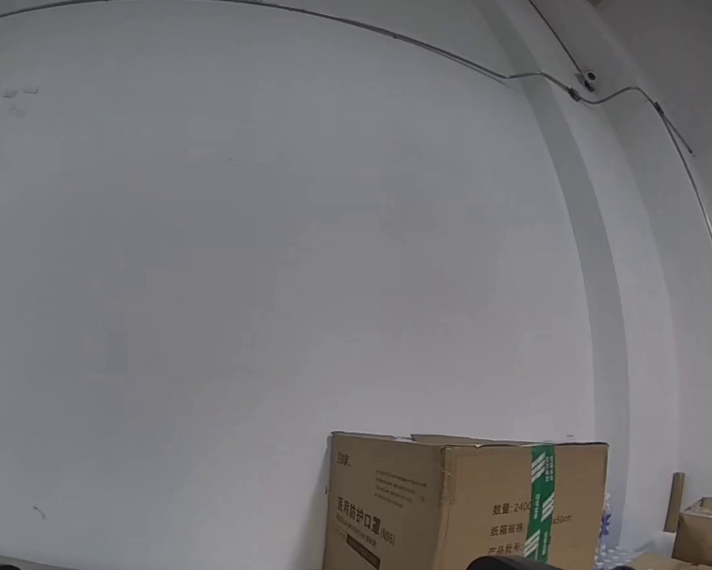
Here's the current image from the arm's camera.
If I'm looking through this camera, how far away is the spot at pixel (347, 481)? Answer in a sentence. Its depth is about 0.954 m.
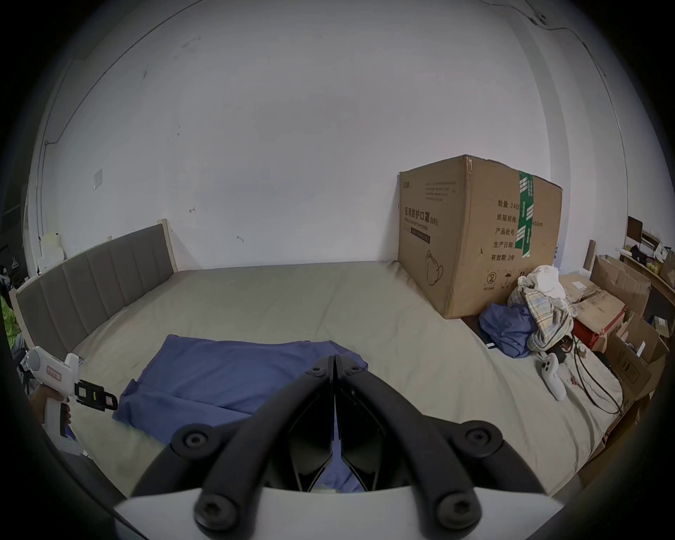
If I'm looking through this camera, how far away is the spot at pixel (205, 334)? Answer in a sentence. Its depth is about 0.520 m.
